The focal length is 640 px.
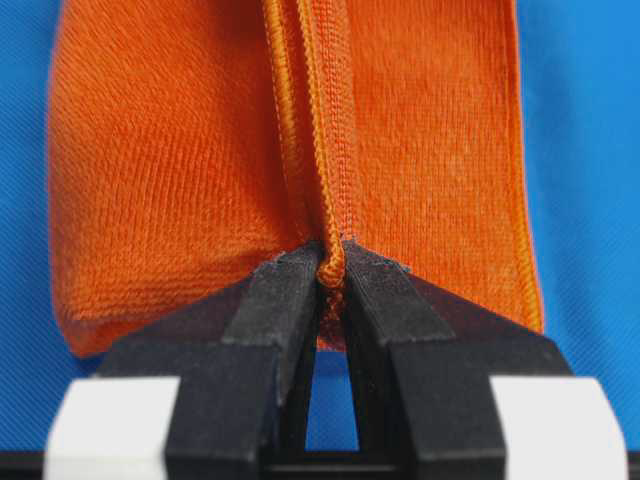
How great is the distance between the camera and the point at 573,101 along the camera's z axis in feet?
0.744

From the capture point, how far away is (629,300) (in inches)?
8.09

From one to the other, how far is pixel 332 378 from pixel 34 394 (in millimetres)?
95

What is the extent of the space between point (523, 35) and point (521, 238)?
0.086 meters

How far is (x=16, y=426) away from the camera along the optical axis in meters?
0.197

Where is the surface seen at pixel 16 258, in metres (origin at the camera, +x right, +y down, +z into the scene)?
(-0.098, 0.008, 0.213)

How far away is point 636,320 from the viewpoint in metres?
0.204

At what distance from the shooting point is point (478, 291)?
0.625ft

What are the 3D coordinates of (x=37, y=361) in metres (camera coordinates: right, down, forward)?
(-0.087, 0.040, 0.204)

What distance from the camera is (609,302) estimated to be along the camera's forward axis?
20.5 centimetres

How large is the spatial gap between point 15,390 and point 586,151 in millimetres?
207

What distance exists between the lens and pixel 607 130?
22.5 centimetres

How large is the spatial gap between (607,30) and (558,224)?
8.2 cm

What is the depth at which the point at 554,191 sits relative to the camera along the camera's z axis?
0.216m

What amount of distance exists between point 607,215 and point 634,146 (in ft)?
0.097

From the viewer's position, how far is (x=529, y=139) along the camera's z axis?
0.731 feet

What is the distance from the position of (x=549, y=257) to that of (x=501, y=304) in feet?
0.103

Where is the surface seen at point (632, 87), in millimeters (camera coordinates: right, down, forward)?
(118, -54, 230)
